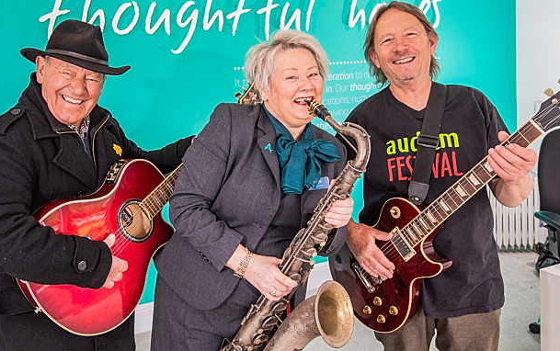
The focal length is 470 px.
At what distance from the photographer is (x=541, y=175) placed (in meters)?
3.15

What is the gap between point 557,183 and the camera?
3.14 metres

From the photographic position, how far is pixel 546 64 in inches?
185

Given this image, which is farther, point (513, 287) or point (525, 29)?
point (525, 29)

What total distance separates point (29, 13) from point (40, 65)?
130 cm

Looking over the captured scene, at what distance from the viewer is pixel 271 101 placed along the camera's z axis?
5.66 ft

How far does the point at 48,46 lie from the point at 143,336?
238 centimetres

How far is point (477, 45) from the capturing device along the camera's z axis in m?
4.78

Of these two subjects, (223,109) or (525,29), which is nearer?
(223,109)

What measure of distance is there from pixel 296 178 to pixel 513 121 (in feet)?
13.9

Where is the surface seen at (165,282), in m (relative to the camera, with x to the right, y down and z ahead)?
(-0.42, 0.39, 1.75)

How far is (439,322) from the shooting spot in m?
2.03

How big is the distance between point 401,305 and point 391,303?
0.16ft

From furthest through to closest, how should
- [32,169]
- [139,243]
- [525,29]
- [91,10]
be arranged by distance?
[525,29]
[91,10]
[139,243]
[32,169]

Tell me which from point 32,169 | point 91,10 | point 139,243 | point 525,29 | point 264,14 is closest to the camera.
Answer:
point 32,169

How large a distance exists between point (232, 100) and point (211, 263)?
2.11 m

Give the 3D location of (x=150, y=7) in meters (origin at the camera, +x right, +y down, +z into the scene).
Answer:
(-0.85, -1.10, 3.10)

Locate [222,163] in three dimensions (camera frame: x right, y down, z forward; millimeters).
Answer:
(-196, -42, 1610)

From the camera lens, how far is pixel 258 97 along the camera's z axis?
2046mm

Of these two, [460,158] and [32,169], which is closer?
[32,169]

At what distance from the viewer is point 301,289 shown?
188 centimetres

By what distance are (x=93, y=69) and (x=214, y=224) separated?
2.34 feet

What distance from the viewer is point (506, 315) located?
3593mm
